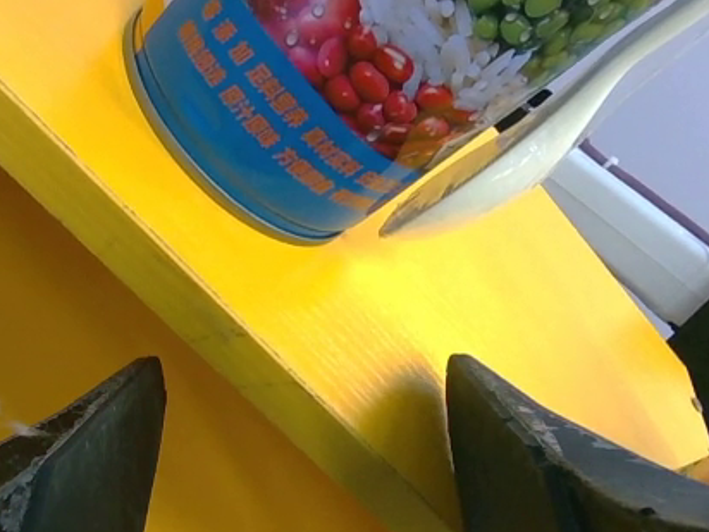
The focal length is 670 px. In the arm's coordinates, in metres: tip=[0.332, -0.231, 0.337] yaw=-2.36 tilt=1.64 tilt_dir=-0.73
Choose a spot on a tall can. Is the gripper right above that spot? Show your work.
Tall can: at (348, 23)
Where the gripper would land: (301, 367)
Offset right in the image ≈ -0.042 m (measured parallel to the ground, though from here the point appears right of the landing spot)
Offset up in the image ≈ 0.015 m
Image right, in the arm's axes = (cos(yaw), sin(yaw)) = (cos(-2.36), sin(-2.36)) = (-0.710, -0.704)
Image up, in the arm's axes = (-sin(yaw), cos(yaw)) = (0.704, -0.710)
Move = offset right * image right + offset up * image up = -0.042 * (-0.710, -0.704) + 0.015 * (0.704, -0.710) = (0.040, 0.019) m
Target = tip + move = (0.332, -0.231) + (0.040, 0.019) = (0.372, -0.212) m
Length of the move = sqrt(0.040^2 + 0.019^2) = 0.044 m
Lined up (within 0.02 m)? 0.044 >= 0.02, so no
